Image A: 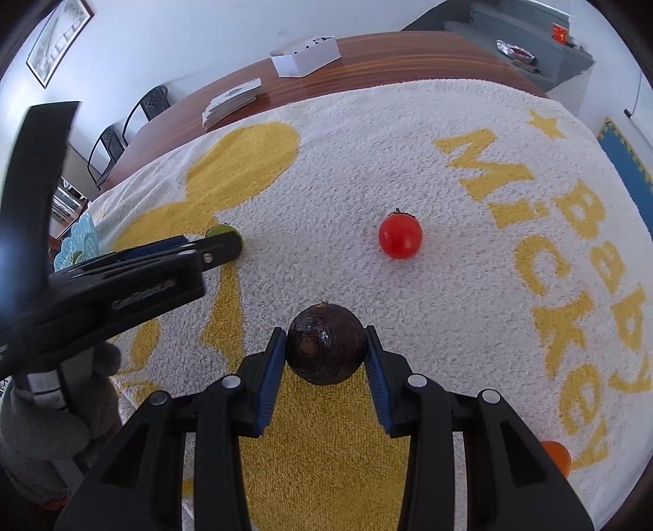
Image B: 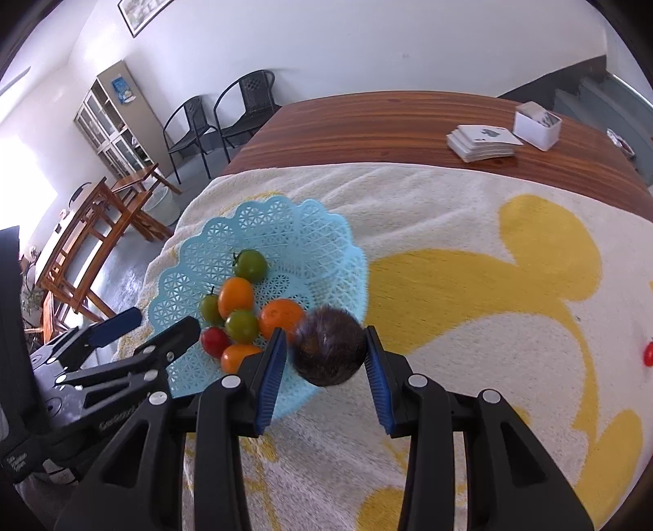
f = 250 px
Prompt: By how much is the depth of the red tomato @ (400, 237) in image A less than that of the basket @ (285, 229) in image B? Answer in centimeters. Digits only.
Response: 11.5

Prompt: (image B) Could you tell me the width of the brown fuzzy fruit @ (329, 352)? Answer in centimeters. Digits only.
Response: 3.5

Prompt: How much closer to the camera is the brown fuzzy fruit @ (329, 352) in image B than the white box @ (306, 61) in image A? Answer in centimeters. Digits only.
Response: 20.7

